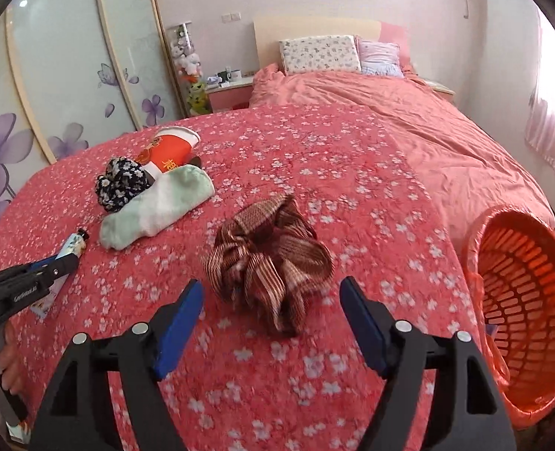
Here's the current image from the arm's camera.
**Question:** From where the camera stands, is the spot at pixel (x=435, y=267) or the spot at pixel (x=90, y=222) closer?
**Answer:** the spot at pixel (x=435, y=267)

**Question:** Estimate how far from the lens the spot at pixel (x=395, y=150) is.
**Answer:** 10.2 inches

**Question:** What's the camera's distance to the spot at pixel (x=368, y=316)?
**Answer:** 3.2 inches

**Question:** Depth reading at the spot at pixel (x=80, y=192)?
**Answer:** 11.2 inches

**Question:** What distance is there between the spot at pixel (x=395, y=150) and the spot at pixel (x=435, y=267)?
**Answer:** 6.8 inches

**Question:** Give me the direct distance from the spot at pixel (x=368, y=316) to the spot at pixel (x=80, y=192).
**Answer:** 17.2 inches

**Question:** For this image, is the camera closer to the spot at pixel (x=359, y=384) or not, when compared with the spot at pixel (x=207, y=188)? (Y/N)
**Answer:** Y

